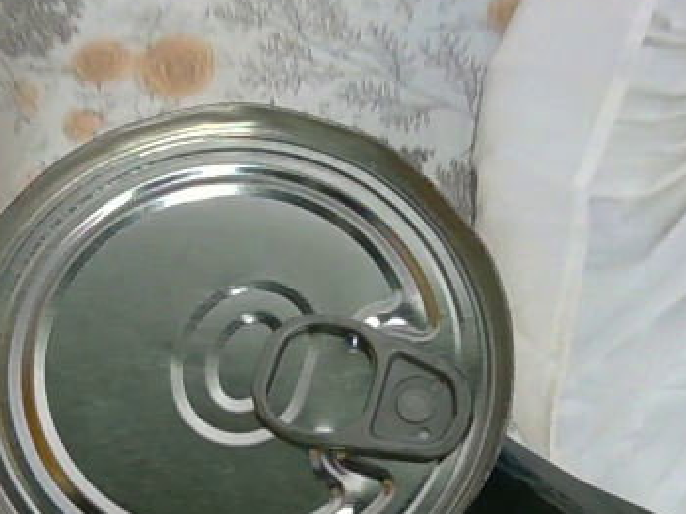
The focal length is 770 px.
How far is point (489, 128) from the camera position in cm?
37.0

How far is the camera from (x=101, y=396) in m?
0.096

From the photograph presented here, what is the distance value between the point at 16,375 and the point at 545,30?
1.174ft

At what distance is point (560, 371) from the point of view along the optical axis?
306mm

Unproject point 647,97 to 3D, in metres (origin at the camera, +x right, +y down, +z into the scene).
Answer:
(0.138, -0.072, 0.383)

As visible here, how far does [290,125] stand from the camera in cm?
10.9

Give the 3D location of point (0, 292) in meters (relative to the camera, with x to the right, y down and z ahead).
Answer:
(-0.045, 0.004, 0.098)

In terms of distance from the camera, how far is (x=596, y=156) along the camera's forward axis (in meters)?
0.366

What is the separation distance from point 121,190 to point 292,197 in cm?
2.3

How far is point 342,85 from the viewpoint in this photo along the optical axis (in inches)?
15.66

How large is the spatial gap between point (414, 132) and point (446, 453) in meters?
0.297

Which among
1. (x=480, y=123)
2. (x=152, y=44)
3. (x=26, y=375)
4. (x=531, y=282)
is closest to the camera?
(x=26, y=375)

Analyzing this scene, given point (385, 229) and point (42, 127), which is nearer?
point (385, 229)

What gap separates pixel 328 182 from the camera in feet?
0.351

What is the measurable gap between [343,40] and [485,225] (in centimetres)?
13.3

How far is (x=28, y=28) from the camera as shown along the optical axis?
0.413 meters

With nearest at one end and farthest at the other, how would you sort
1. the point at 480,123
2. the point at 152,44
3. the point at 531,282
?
the point at 531,282, the point at 480,123, the point at 152,44

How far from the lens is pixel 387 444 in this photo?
9.9cm

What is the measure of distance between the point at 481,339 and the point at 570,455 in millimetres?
225

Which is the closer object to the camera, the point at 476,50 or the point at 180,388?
the point at 180,388

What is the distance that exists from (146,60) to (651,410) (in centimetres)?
29.1

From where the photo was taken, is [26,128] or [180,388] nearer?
[180,388]

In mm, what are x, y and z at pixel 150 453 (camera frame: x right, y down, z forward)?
(-25, 25, 95)
